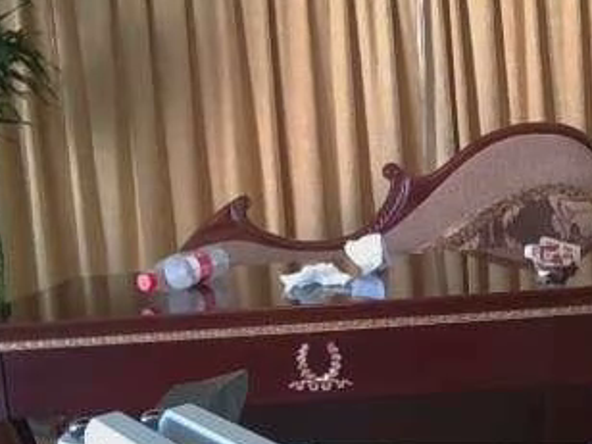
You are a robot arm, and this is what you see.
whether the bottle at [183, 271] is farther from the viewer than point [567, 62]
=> no
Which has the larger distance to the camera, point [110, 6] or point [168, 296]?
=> point [110, 6]
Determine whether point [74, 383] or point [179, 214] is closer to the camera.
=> point [74, 383]
